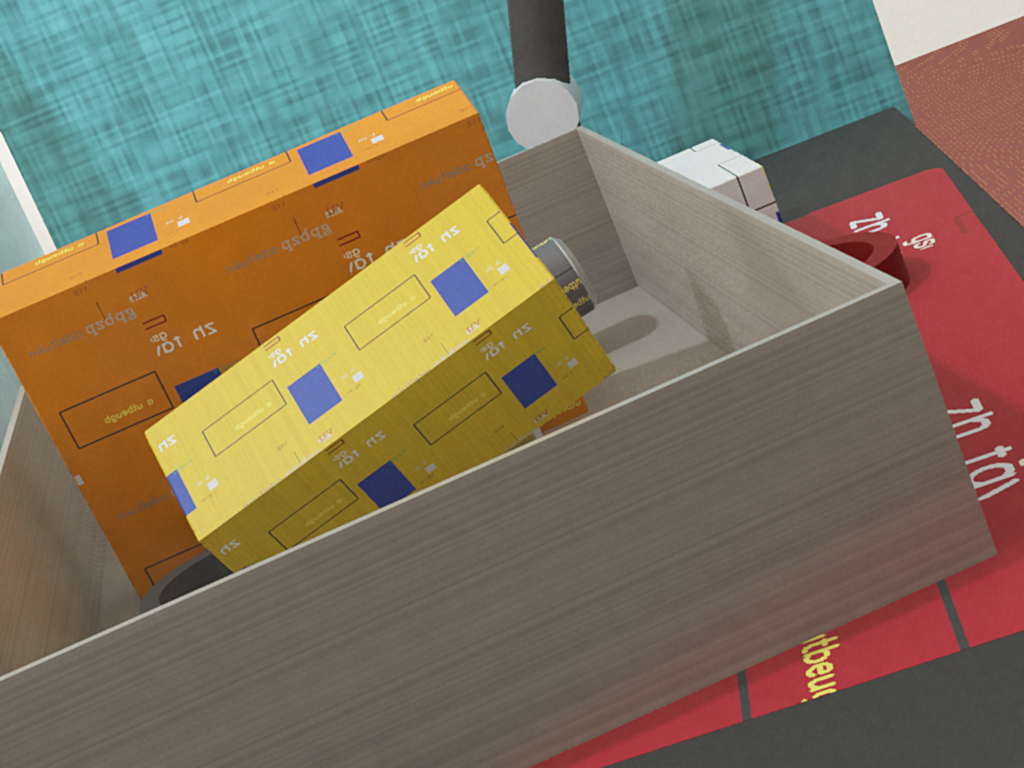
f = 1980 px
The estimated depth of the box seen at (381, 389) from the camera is 831 mm.
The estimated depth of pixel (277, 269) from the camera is 1050 mm.
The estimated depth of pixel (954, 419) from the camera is 930 mm.
